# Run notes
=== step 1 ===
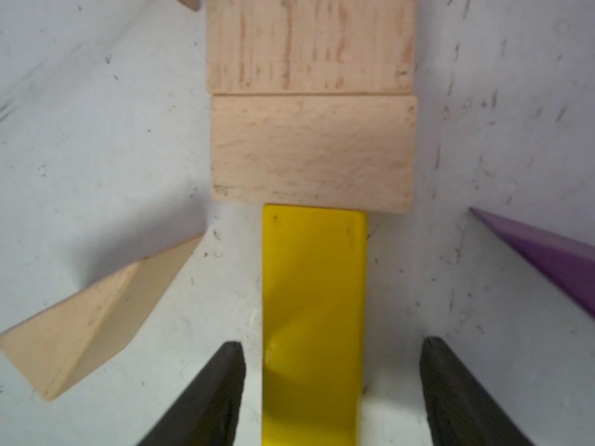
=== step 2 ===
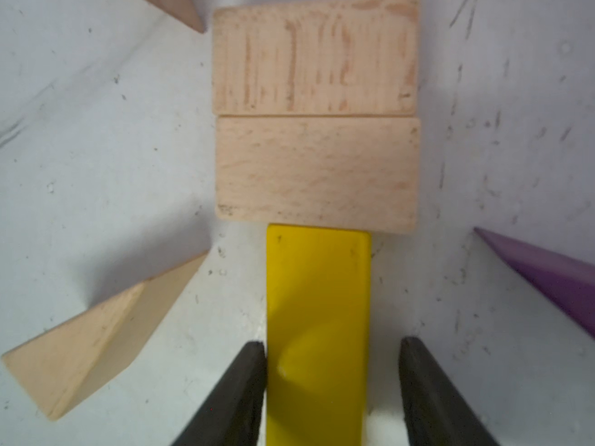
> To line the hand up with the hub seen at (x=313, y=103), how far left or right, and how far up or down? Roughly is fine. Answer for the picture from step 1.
0 in to the left and 3 in up.
